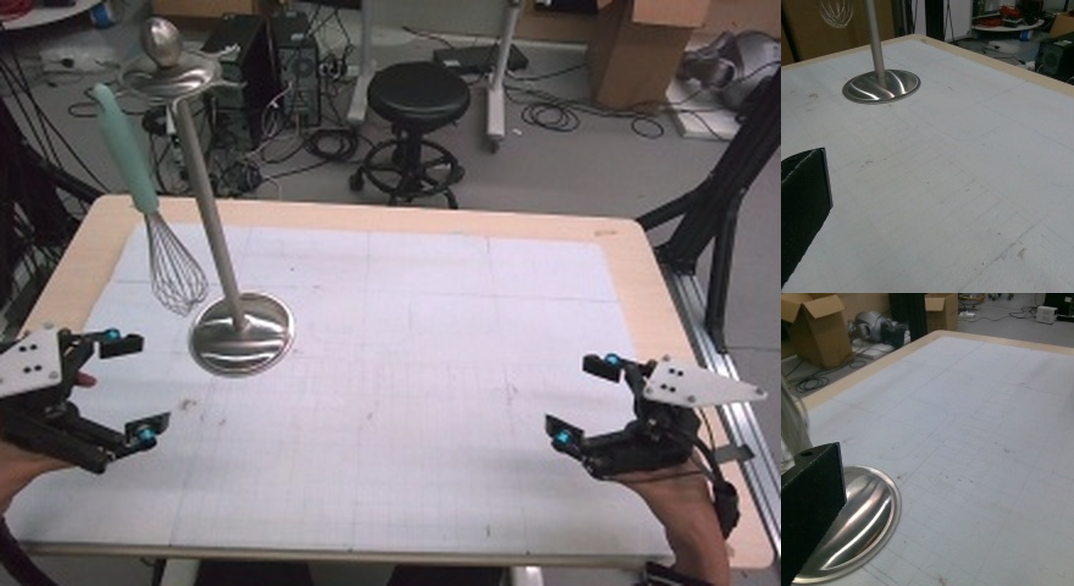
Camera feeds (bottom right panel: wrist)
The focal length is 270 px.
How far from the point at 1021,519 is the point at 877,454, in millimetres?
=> 205 millimeters.
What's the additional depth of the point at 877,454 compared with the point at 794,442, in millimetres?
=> 143 millimeters.
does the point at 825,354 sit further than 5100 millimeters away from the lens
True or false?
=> False.
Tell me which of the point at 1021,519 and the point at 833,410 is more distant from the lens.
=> The point at 833,410.
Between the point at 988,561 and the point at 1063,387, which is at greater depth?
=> The point at 1063,387.
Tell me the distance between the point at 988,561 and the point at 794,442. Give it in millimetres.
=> 199 millimeters.
